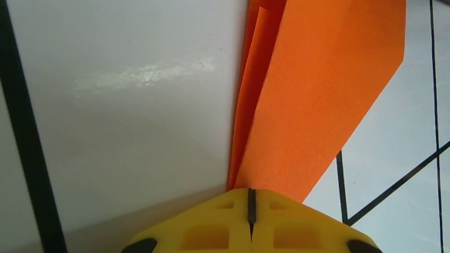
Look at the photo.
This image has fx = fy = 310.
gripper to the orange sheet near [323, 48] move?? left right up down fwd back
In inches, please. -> right 1.1, then up 1.4, then forward 1.7
